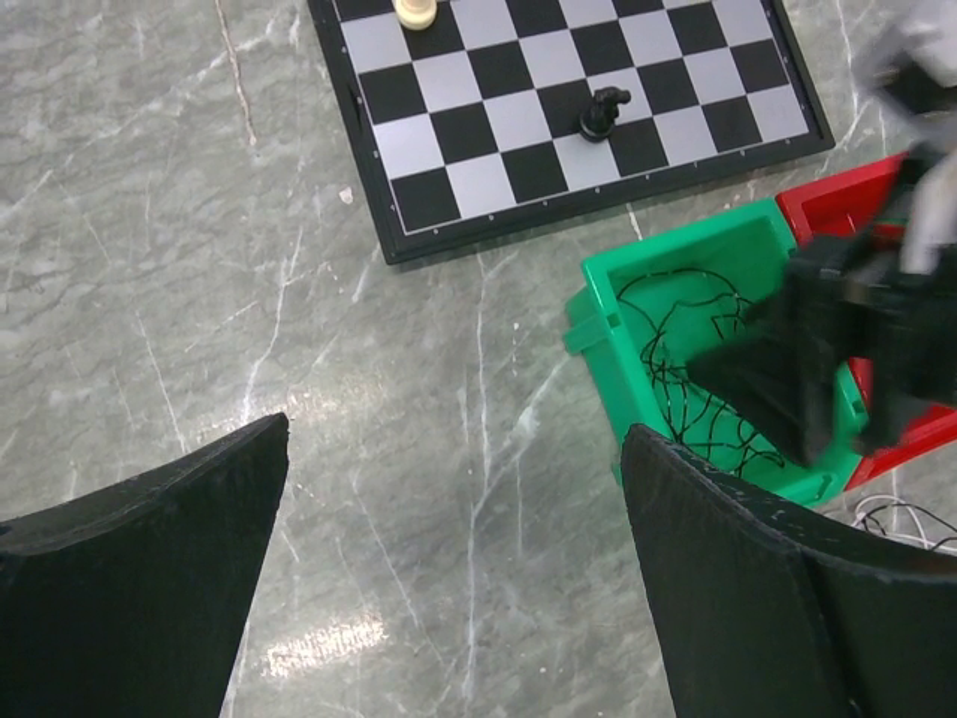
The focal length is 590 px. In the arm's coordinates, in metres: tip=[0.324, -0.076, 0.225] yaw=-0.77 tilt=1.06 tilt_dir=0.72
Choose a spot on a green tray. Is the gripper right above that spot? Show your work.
Green tray: at (663, 261)
Where the gripper would land: (423, 451)
Gap right in the image ≈ 0.132 m
Gap up in the image ≈ 0.107 m
Image right, in the arm's axes = (cos(yaw), sin(yaw)) = (cos(-0.77), sin(-0.77)) = (0.718, -0.696)
Image up, in the arm's axes = (-sin(yaw), cos(yaw)) = (0.696, 0.718)
Move = gap right · image right + gap up · image up = 0.132 · (0.718, -0.696) + 0.107 · (0.696, 0.718) = (0.169, -0.015) m
Target = tip + move = (0.324, -0.076) + (0.169, -0.015) = (0.493, -0.091) m
Distance to move = √(0.169² + (-0.015)²) = 0.170 m
Lined up (within 0.02 m)? 0.170 ≥ 0.02, so no
